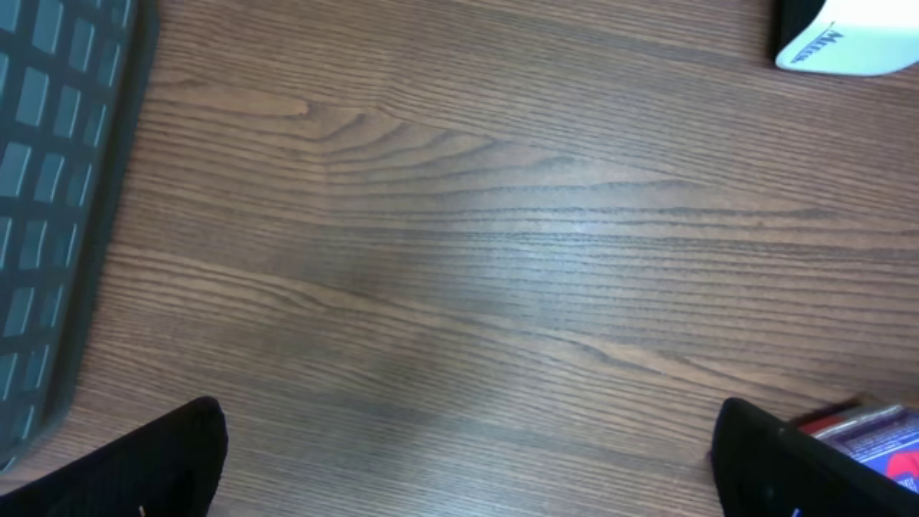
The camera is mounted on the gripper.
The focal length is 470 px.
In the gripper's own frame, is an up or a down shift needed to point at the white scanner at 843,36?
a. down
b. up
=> b
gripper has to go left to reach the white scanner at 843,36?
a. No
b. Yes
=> a
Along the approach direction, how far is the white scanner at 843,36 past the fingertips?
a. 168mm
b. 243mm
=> b
